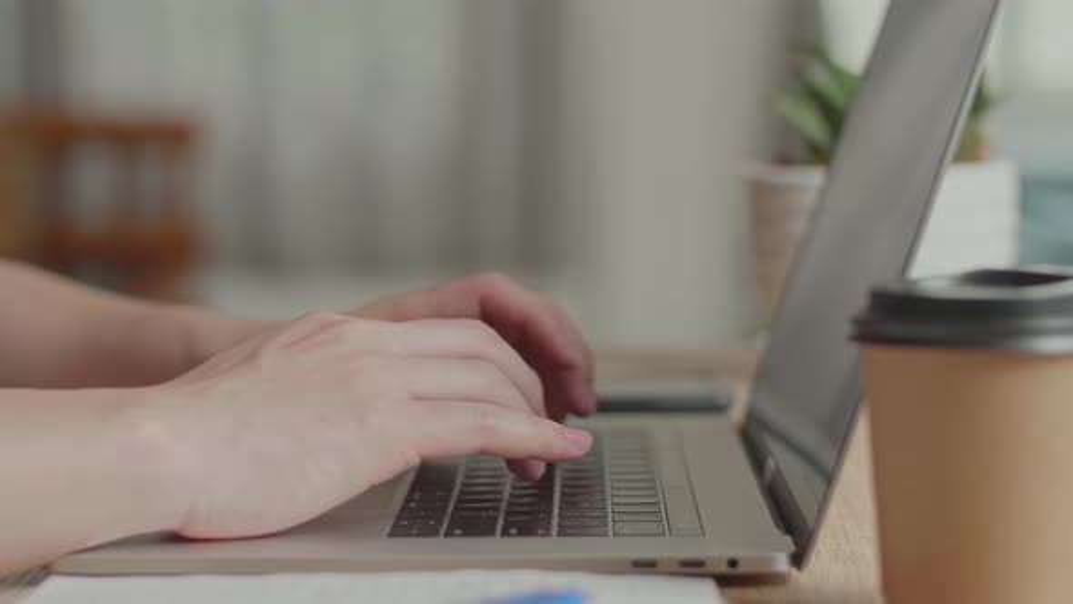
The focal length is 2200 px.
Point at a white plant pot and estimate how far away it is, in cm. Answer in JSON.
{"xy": [942, 241], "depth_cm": 108.8}
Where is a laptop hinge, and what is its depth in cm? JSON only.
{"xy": [775, 488], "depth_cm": 76.8}
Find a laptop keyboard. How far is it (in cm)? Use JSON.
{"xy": [553, 499], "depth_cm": 75.2}
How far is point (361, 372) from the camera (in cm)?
72.8
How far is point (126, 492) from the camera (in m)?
0.685
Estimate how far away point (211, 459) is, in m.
0.693
